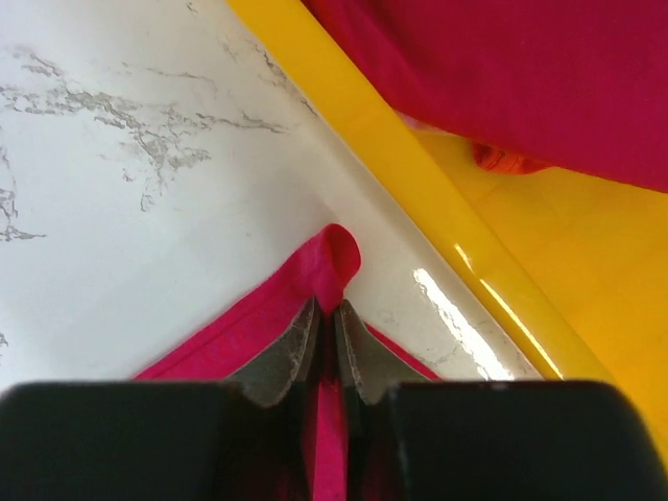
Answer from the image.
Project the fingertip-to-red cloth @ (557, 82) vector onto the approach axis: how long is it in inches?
About 0.6 inches, forward only.
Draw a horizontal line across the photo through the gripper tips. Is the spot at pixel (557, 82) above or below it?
The spot at pixel (557, 82) appears above the gripper tips in the photo.
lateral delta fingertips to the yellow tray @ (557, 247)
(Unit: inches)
It comes to 3.3 inches to the right.
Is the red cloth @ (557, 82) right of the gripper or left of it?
From what I can see, right.
